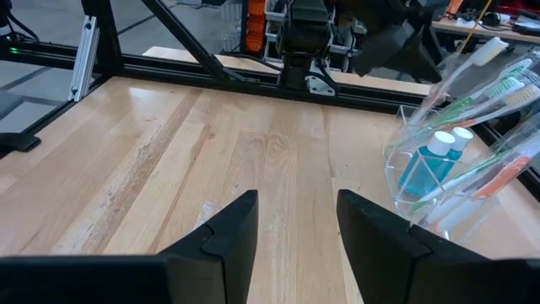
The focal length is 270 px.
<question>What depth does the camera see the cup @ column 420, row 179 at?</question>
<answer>13.4 inches.</answer>
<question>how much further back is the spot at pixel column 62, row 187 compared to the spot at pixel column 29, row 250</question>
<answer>2.4 inches.</answer>
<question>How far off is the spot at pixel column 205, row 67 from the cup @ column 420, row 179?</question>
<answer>16.2 inches.</answer>
